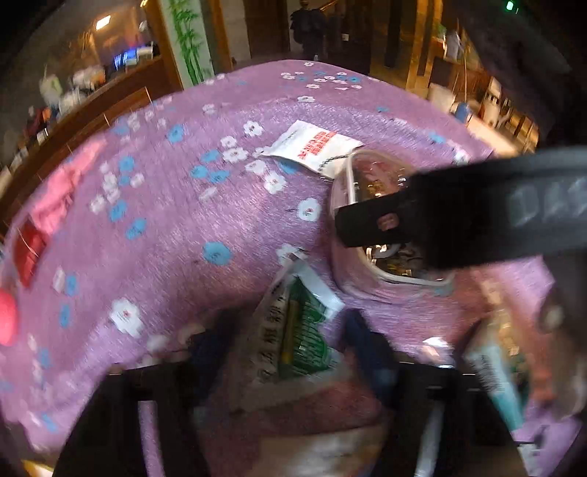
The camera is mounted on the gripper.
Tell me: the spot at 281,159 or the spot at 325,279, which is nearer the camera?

the spot at 325,279

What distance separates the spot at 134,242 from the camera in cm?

approximately 15.4 cm

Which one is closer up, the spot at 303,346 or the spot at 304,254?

the spot at 303,346

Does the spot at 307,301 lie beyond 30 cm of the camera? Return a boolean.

false

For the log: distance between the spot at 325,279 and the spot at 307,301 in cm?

approximately 1.8 cm

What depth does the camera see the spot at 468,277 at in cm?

approximately 12.3 cm

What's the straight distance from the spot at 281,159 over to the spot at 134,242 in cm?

approximately 14.5 cm

